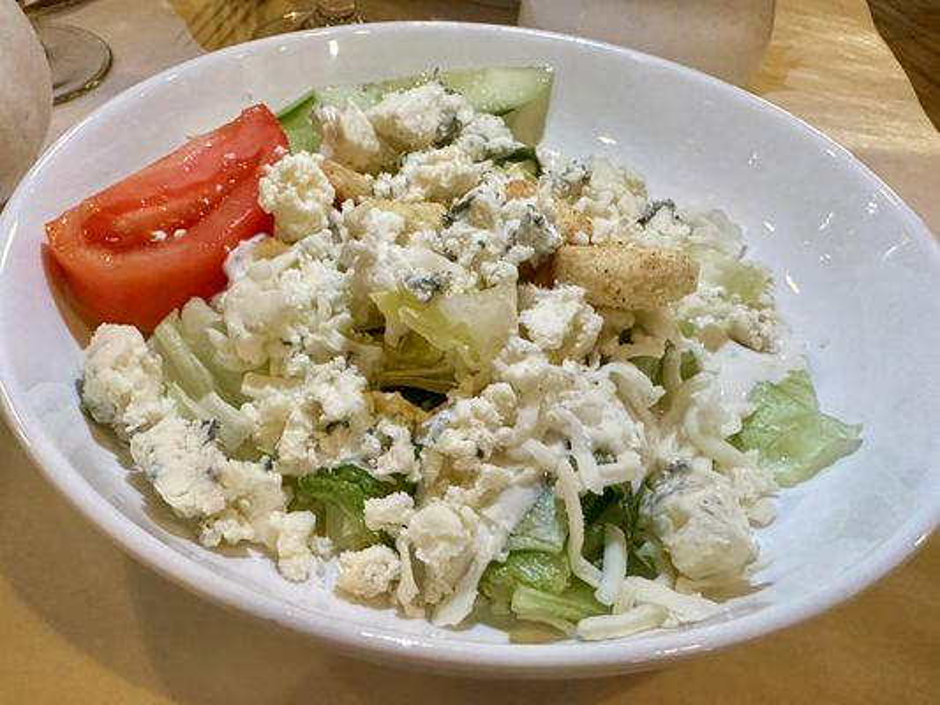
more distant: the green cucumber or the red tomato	the green cucumber
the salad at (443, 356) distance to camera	33.7 centimetres
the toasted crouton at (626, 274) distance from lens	34.0 centimetres
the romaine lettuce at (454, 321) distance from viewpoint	33.1 centimetres
